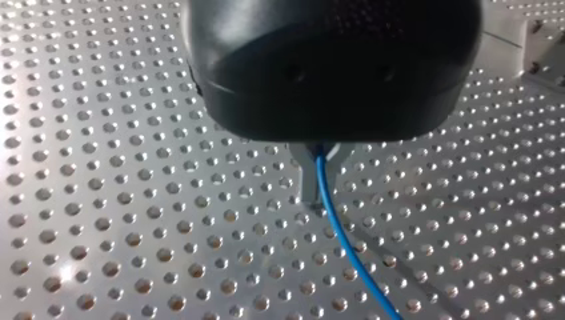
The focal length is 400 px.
distance from camera to pixel <401, 239> (centimeters): 26
estimated depth of pixel <179, 295> (centimeters): 22
estimated depth of pixel <545, 18> (centimeters): 46
pixel <120, 124> camera range (centimeters): 27
pixel <135, 38> or pixel <36, 139> farther away: pixel <135, 38>
pixel <319, 270> distance to camera (centimeters): 24
